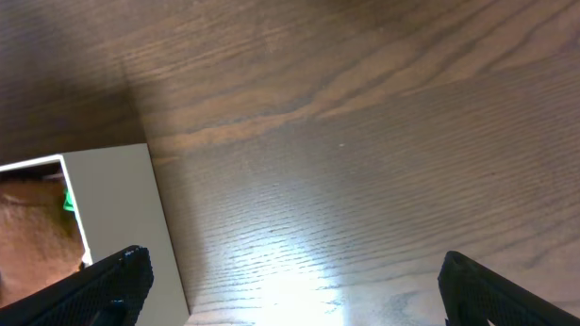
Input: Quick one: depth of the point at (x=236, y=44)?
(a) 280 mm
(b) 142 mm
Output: (a) 280 mm
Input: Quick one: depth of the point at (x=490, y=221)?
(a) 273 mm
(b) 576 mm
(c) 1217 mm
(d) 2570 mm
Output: (a) 273 mm
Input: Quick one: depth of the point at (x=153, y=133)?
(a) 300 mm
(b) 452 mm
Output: (a) 300 mm
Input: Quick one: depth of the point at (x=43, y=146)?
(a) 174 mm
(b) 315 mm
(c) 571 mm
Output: (b) 315 mm
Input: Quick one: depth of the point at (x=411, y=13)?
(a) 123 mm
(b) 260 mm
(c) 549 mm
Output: (b) 260 mm
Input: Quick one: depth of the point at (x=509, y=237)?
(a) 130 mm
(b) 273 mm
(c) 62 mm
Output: (b) 273 mm
